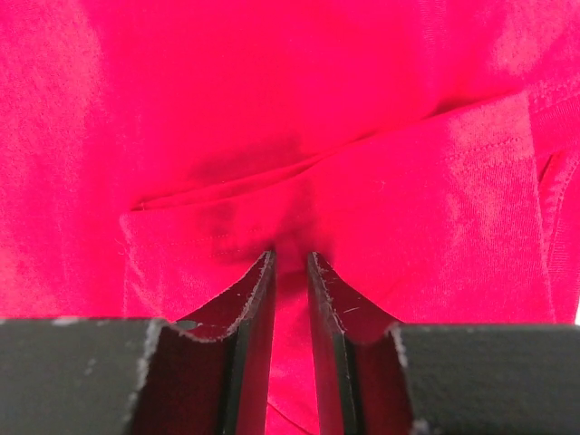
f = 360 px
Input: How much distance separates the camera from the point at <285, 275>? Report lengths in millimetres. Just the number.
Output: 155
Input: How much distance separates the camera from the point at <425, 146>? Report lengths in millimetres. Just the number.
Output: 134
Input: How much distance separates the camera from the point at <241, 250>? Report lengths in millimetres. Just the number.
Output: 149
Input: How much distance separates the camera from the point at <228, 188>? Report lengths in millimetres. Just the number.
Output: 146
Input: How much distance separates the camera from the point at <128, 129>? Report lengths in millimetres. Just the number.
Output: 142
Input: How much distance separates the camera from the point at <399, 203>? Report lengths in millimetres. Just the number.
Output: 141
